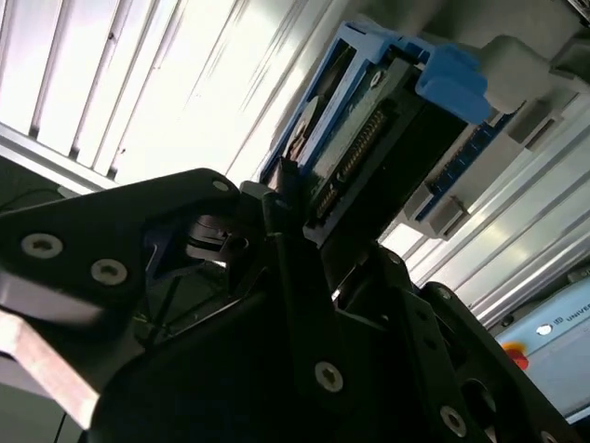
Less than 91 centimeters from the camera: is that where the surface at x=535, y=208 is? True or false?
true
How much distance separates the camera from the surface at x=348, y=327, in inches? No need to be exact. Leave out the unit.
3
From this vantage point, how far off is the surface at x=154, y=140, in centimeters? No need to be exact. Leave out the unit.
36
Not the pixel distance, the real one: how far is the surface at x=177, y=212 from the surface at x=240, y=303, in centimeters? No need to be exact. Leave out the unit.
3
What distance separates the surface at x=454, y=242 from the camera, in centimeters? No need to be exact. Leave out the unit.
41
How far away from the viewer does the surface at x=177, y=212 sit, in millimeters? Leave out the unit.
93
